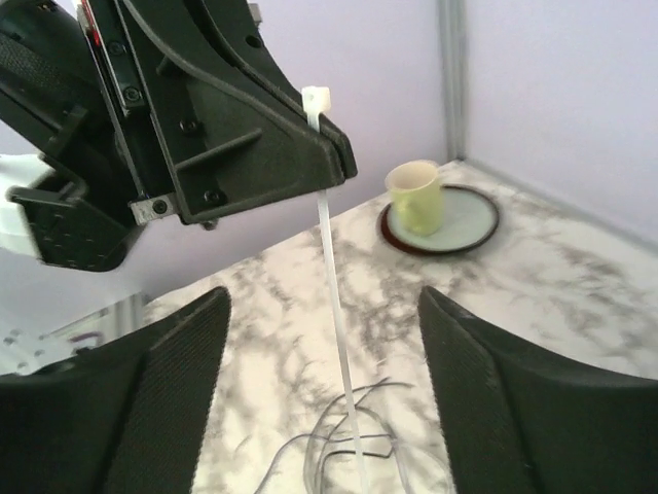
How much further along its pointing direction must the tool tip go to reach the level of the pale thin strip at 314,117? about 2.1 centimetres
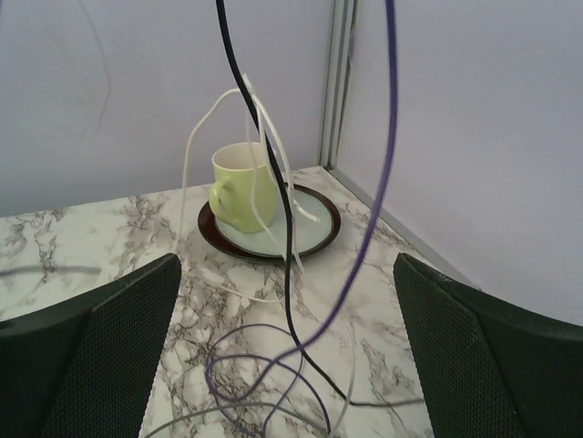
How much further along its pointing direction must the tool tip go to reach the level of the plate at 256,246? about 19.1 centimetres
